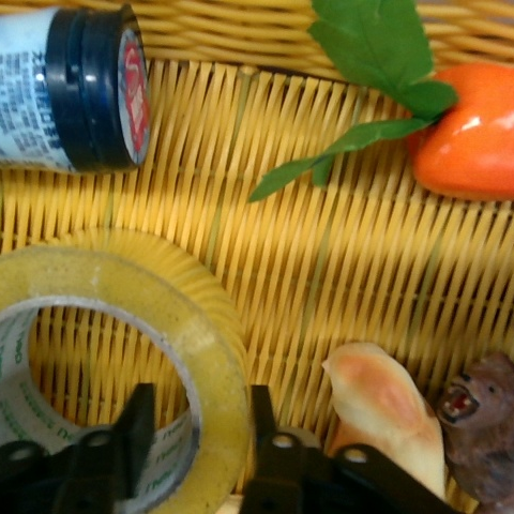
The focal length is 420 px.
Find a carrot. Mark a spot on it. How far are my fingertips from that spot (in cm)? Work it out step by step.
Where the fingertips would meet: at (204, 409), depth ≈ 16.4 cm
Carrot: at (499, 145), depth ≈ 12.2 cm
Forward = object depth − fingertip depth = 12.2 − 16.4 = -4.2 cm
Right of the fingertips ≈ 9.1 cm
Down from the fingertips ≈ -9.4 cm
Total distance = √(forward² + right² + down²) = √((-4.2)² + 9.1² + (-9.4)²) = 13.7 cm
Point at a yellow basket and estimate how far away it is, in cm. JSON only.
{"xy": [394, 265], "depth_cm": 16.7}
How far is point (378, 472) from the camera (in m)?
0.10
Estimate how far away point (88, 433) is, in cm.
12.0
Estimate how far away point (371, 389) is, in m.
0.15
